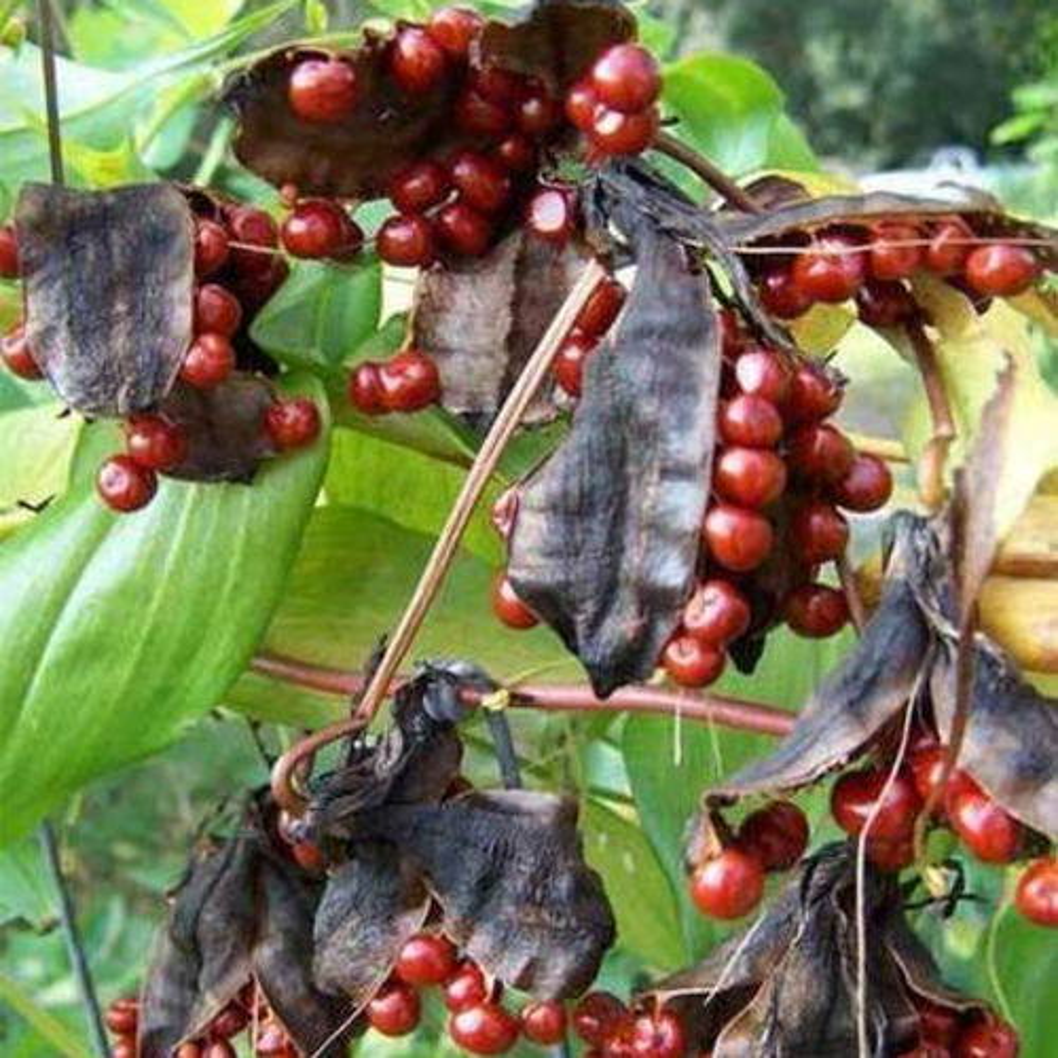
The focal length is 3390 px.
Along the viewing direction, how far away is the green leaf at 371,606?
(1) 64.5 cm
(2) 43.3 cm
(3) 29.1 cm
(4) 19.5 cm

2

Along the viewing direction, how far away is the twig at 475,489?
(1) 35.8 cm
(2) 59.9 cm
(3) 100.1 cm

1

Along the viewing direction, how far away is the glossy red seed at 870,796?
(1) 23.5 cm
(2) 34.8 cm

2

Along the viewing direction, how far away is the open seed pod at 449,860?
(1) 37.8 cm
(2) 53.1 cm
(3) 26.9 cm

1

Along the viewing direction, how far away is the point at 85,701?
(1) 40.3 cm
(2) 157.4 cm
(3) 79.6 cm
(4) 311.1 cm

1

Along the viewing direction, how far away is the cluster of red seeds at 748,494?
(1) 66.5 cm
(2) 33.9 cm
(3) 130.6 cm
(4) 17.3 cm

2

